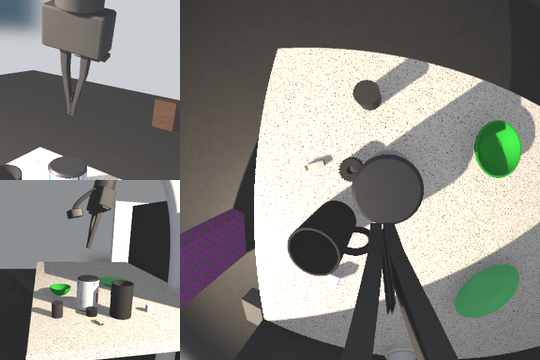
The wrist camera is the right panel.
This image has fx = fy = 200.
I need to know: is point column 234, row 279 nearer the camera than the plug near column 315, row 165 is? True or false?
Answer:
false
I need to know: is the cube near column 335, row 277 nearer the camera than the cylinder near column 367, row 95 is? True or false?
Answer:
false
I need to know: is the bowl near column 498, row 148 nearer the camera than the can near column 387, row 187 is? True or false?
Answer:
false
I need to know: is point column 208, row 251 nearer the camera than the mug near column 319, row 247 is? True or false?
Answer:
false
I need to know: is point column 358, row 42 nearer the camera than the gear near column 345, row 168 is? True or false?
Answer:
false
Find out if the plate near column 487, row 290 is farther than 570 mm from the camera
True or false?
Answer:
false
